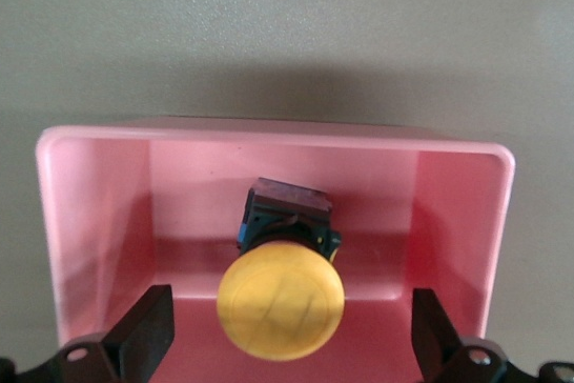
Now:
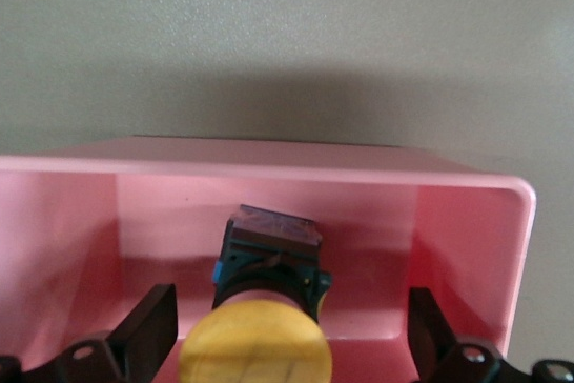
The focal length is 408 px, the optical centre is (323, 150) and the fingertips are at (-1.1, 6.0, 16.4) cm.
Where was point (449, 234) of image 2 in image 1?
[443, 199]
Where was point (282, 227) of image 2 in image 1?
[296, 196]
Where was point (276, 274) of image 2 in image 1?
[294, 231]
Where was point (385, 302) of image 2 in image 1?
[387, 269]
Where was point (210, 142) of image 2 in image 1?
[236, 120]
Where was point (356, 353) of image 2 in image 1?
[362, 310]
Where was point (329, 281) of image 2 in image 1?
[339, 239]
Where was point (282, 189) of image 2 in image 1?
[295, 162]
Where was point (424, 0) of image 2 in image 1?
out of view
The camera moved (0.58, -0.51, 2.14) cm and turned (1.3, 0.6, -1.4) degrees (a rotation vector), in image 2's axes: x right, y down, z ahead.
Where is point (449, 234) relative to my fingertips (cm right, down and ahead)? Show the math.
Match in image 1: (443, 199)
Lens distortion: small
Corrected for the turn = (443, 199) rotated by (-1.3, -0.6, 1.4) degrees = (437, 211)
Disparity in y = 211 - 234 = -23 px
Pixels from centre = 211 - 150 = 61 px
Depth = (focal length * move down - pixels from centre * move ahead) / disparity = (408 * (-0.51) - 61 * 2.14) / (-23) = (-208.08 - 130.54) / (-23) = -338.62 / (-23) = 14.7 cm
Right of the camera = (x - centre x) * depth / focal length = (449 - 323) * 14.7 / 408 = 4.5 cm
Down from the camera = (y - centre y) * depth / focal length = (234 - 150) * 14.7 / 408 = 3.0 cm
Offset = (right, down, depth) - fingertips = (4.5, 3.0, 14.7) - (-1.1, 6.0, 16.4) = (5.6, -3.0, -1.7) cm
Between the fingers? no
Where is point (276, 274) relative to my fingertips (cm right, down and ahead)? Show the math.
Match in image 1: (294, 231)
Lens distortion: small
Corrected for the turn = (294, 231) rotated by (-1.3, -0.6, 1.4) degrees = (287, 240)
Disparity in y = 240 - 274 = -34 px
Pixels from centre = 240 - 150 = 90 px
Depth = (focal length * move down - pixels from centre * move ahead) / disparity = (408 * (-0.51) - 90 * 2.14) / (-34) = (-208.08 - 192.6) / (-34) = -400.68 / (-34) = 11.8 cm
Right of the camera = (x - centre x) * depth / focal length = (276 - 323) * 11.8 / 408 = -1.4 cm
Down from the camera = (y - centre y) * depth / focal length = (274 - 150) * 11.8 / 408 = 3.6 cm
Offset = (right, down, depth) - fingertips = (-1.4, 3.6, 11.8) - (-1.1, 6.0, 16.4) = (-0.3, -2.4, -4.6) cm
Between the fingers? no
